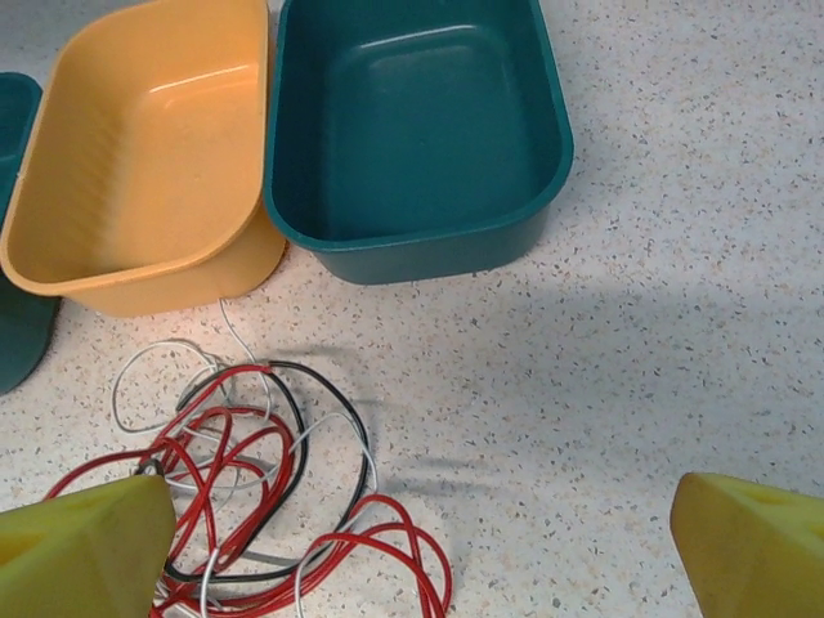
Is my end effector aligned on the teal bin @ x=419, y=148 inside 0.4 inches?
nope
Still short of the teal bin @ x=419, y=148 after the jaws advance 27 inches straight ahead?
nope
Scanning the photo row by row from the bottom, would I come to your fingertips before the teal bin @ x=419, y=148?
yep
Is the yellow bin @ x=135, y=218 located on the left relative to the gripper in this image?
yep
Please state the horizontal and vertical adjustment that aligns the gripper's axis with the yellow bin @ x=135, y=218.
8.1 inches to the left, 1.1 inches down
